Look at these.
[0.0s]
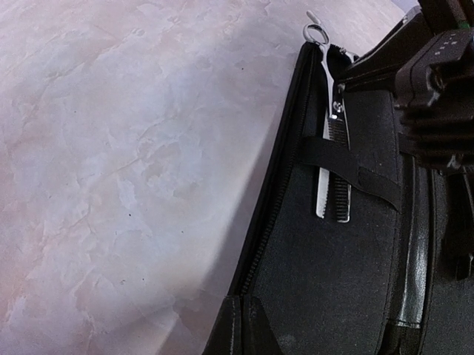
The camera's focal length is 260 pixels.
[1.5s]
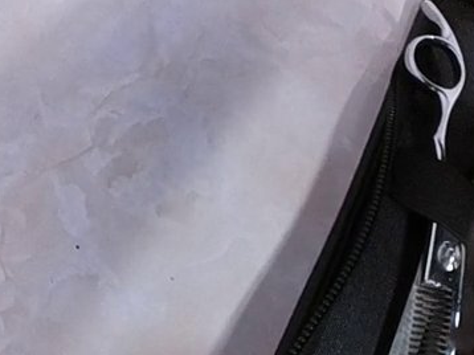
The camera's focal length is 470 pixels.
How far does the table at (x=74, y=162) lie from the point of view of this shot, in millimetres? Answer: 118 mm
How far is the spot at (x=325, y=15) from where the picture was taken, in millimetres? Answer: 162 mm
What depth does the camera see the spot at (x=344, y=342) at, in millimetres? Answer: 111 mm
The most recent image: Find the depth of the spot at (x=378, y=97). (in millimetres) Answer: 153 mm
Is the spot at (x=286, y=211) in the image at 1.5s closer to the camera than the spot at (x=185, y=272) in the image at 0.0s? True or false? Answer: false
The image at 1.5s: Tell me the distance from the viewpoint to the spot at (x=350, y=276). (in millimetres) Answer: 118 mm
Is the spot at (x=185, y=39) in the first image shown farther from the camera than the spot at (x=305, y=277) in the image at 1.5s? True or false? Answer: true
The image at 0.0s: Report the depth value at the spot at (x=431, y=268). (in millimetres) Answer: 137 mm
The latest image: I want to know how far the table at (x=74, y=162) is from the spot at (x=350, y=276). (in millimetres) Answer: 78 mm
